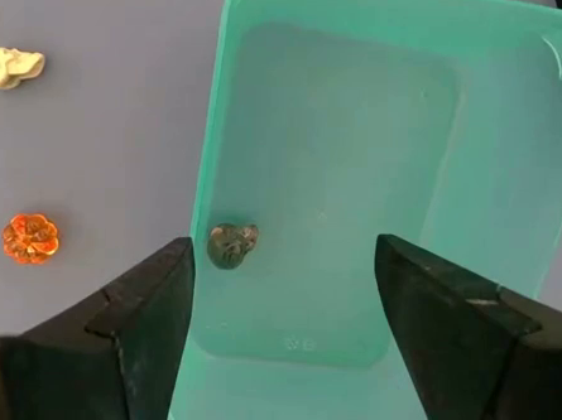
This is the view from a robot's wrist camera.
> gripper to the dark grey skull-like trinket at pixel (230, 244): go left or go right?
For the dark grey skull-like trinket at pixel (230, 244), it's left.
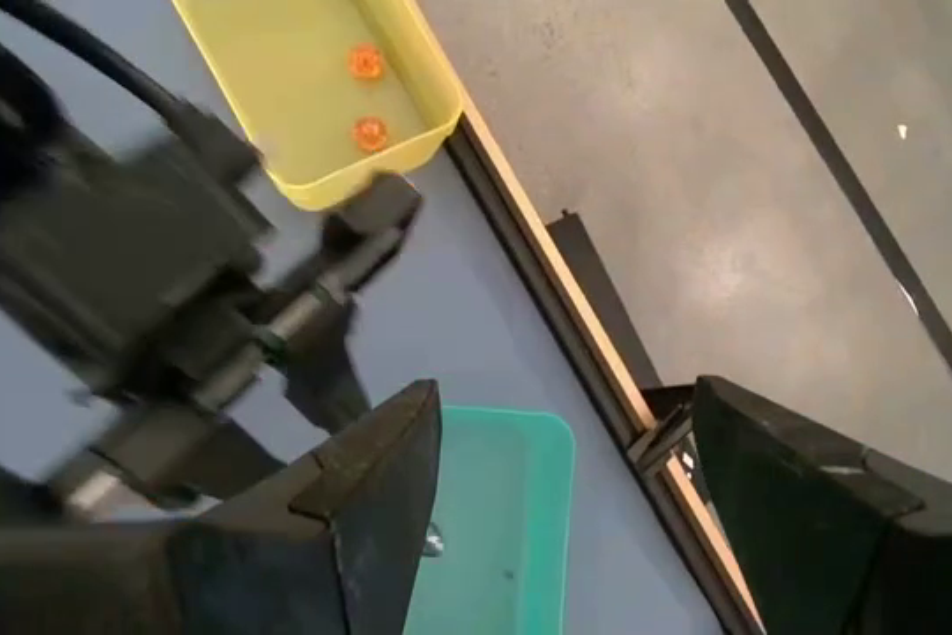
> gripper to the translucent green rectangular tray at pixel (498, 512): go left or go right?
For the translucent green rectangular tray at pixel (498, 512), it's left.
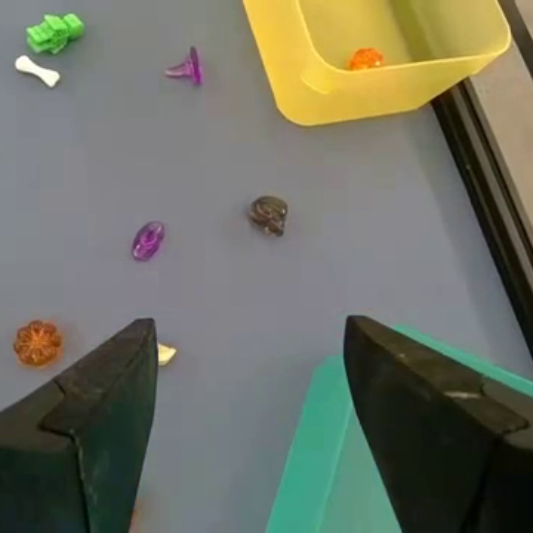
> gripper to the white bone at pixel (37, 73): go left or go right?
For the white bone at pixel (37, 73), it's left.
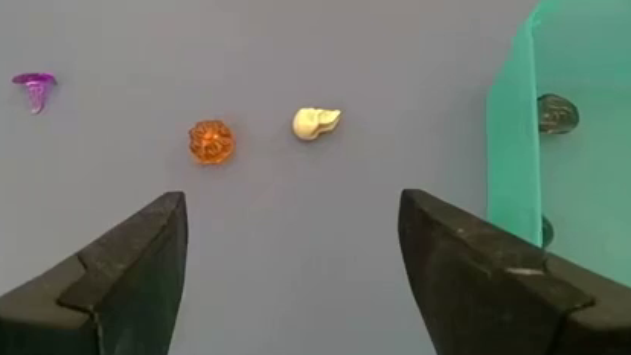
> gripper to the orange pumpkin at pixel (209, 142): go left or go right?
For the orange pumpkin at pixel (209, 142), it's left.
